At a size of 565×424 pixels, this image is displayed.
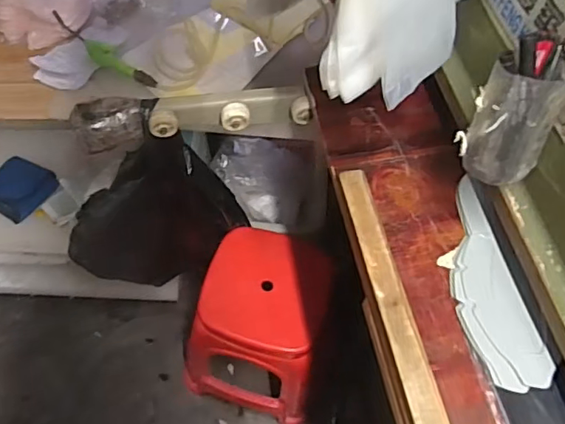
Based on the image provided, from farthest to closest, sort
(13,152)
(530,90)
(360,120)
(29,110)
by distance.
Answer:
1. (13,152)
2. (29,110)
3. (360,120)
4. (530,90)

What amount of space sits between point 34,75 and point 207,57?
0.35 metres

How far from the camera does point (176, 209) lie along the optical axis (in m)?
1.00

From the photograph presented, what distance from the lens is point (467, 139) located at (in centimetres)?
56.6

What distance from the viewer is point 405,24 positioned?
465 millimetres

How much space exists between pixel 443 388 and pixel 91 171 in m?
1.07

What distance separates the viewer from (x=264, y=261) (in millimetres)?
1118

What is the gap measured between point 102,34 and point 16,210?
0.52 metres

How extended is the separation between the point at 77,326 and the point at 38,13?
835 millimetres

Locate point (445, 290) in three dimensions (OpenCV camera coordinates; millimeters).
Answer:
(181, 88, 616)

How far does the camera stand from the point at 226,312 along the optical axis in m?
1.08

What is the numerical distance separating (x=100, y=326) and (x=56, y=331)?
124 mm

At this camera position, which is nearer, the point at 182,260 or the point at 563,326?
the point at 563,326

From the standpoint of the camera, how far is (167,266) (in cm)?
113.1

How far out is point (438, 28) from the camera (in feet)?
1.62

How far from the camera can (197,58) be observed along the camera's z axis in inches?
39.32

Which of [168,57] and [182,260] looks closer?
[168,57]

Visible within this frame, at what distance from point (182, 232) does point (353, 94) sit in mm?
636

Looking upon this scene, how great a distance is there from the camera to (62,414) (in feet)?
4.30

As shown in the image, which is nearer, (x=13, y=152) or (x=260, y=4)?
(x=260, y=4)

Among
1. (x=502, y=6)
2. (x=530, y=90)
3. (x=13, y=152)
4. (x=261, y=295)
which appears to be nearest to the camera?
(x=530, y=90)

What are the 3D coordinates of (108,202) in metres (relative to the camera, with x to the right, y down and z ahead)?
(-0.312, -0.018, 0.903)

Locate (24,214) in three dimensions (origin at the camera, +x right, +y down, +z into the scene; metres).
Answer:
(-0.661, 0.007, 1.273)
